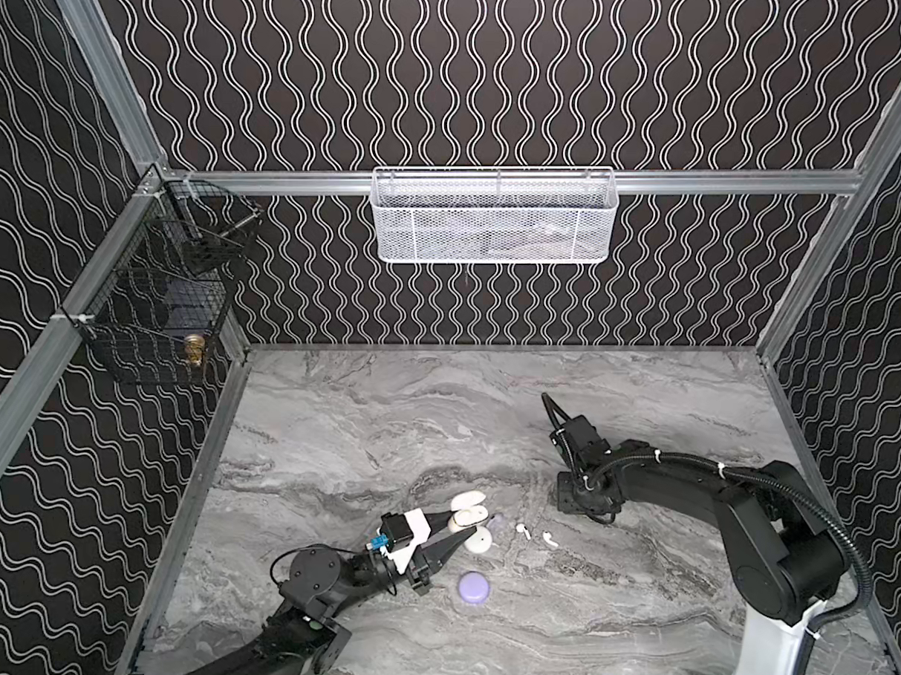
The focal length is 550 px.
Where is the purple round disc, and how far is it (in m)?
(473, 587), 0.886 m
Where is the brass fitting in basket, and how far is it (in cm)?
(194, 342), 83.3 cm
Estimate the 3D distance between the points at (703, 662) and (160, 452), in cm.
95.5
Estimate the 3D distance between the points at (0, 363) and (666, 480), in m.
0.768
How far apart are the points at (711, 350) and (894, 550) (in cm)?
52.6
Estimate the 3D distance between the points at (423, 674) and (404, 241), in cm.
67.0
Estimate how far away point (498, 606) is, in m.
0.880
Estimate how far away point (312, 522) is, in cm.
96.8
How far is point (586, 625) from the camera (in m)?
0.859
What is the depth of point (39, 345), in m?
0.684
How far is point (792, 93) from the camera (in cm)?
85.7
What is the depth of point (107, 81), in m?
0.807
